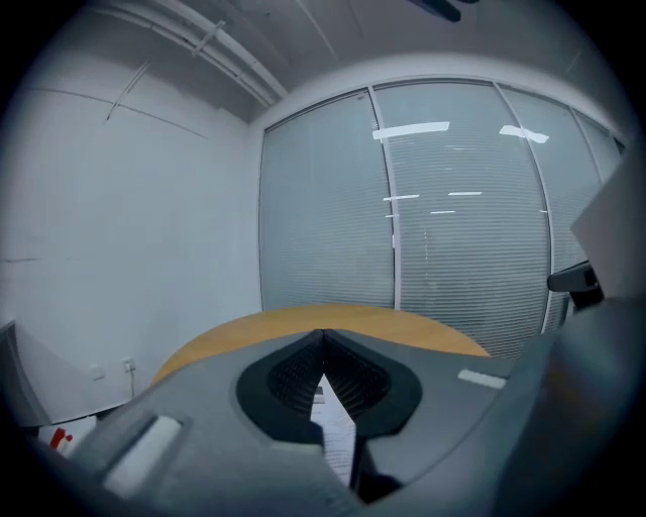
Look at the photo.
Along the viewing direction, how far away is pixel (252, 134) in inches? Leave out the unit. 55.0
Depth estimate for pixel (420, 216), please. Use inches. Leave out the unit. 30.8
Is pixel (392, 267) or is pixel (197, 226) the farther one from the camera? pixel (197, 226)
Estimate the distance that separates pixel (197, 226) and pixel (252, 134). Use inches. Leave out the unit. 49.3
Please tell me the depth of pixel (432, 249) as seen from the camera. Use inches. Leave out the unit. 29.8
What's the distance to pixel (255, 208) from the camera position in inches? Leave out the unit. 51.7
